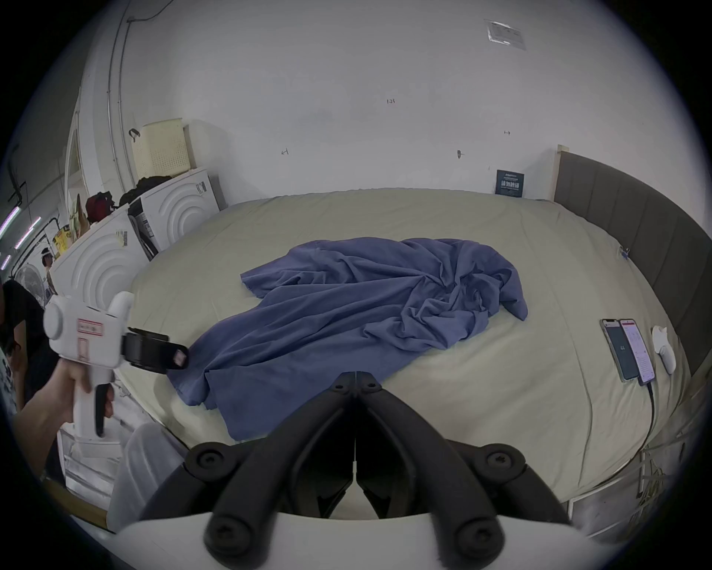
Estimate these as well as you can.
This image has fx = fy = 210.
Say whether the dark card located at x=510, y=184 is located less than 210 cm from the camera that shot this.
Yes
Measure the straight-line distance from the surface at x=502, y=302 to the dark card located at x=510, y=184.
103.7 cm
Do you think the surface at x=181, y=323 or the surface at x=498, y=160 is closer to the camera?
The surface at x=181, y=323
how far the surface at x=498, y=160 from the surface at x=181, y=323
147.0 cm
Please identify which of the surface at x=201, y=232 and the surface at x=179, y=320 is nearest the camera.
The surface at x=179, y=320
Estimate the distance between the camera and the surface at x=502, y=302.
30.6 cm
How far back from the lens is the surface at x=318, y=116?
91.9 cm
